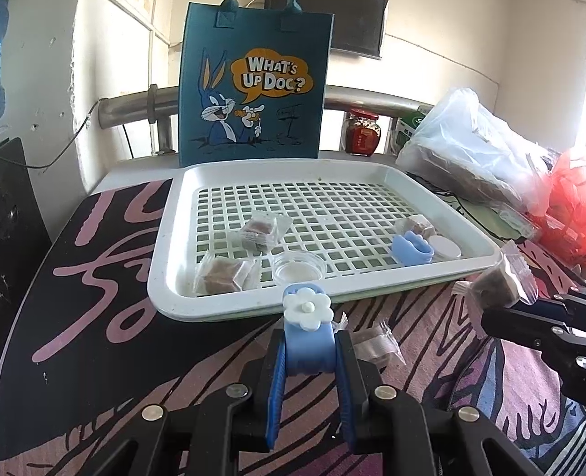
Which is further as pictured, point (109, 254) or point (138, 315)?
point (109, 254)

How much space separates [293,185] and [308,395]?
0.27 meters

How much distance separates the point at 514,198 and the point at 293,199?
0.39 metres

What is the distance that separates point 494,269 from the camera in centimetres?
13.1

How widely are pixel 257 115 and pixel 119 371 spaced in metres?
0.44

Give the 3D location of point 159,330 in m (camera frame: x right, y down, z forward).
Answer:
(-0.092, 0.061, 0.168)

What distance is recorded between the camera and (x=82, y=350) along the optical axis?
0.463 ft

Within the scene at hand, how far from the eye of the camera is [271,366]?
0.294 ft

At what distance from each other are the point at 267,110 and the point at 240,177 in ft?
0.59

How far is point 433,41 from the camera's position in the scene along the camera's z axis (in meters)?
1.45

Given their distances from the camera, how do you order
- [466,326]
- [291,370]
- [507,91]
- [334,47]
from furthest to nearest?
1. [507,91]
2. [334,47]
3. [466,326]
4. [291,370]

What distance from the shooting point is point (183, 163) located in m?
0.44

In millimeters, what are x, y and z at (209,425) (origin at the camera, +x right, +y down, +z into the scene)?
(-23, 48, 58)

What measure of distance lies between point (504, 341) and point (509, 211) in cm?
29.7

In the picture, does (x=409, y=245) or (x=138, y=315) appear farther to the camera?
(x=409, y=245)

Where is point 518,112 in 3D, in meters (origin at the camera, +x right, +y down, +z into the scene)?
(1.856, -1.134, 1.596)

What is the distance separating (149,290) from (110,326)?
55 mm

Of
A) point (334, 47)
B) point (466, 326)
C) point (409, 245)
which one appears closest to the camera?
point (466, 326)

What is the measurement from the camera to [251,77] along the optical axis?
1.371 feet

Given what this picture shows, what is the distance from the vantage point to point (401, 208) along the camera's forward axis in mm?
334

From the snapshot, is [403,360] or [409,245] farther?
[409,245]

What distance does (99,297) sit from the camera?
18.2cm

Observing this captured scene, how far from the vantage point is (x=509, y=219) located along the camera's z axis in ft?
1.19
